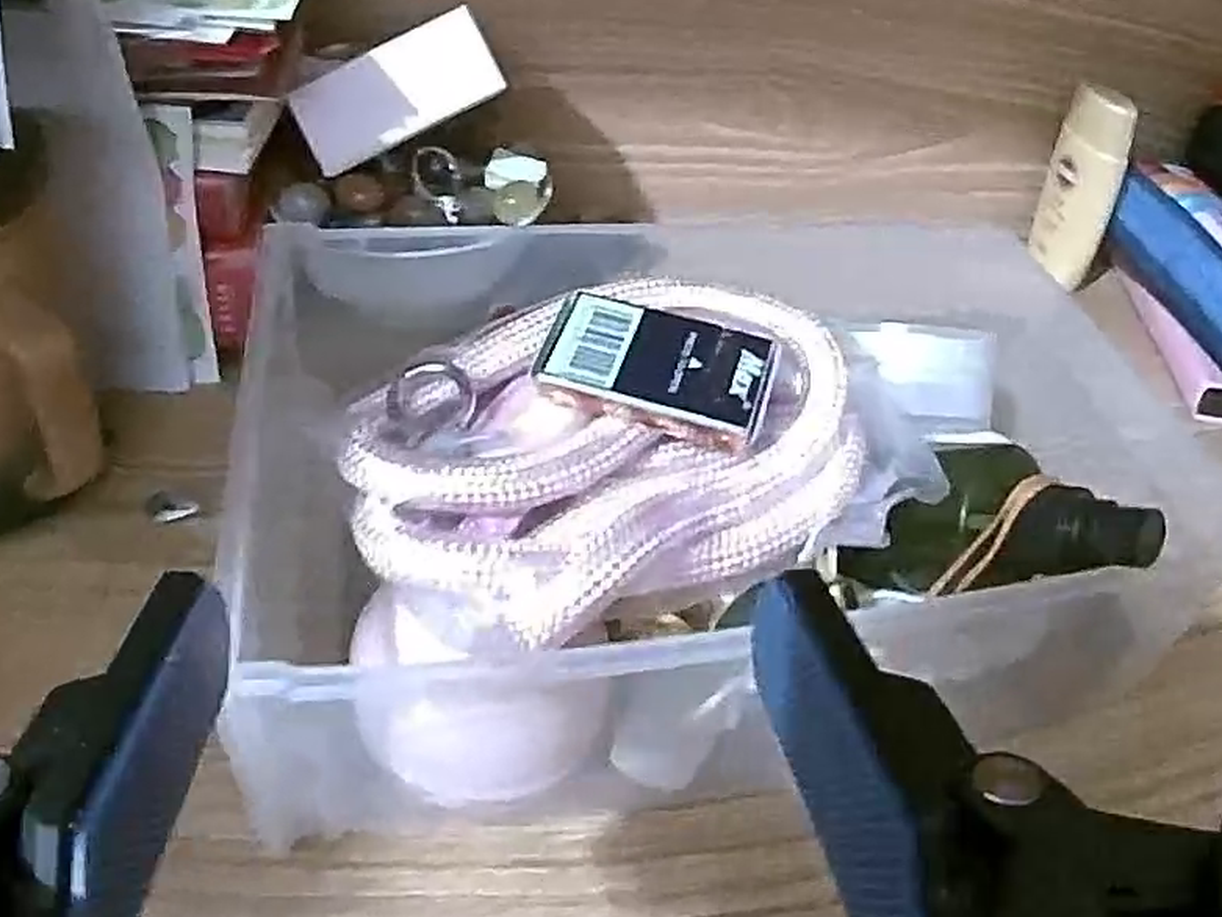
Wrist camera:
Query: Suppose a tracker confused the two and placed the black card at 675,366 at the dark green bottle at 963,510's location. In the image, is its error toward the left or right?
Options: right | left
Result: right
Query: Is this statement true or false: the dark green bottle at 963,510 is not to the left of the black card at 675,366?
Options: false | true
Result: true
